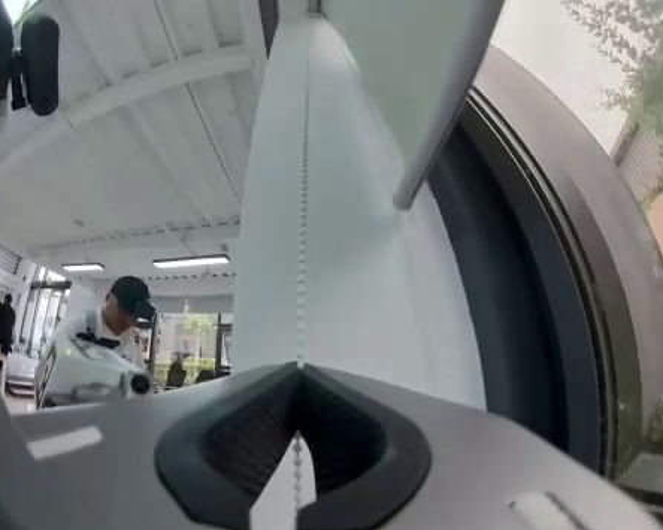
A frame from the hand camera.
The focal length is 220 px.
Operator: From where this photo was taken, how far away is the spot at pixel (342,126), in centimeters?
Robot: Approximately 31 centimeters.
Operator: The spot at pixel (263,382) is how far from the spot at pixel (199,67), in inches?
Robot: Approximately 63 inches.
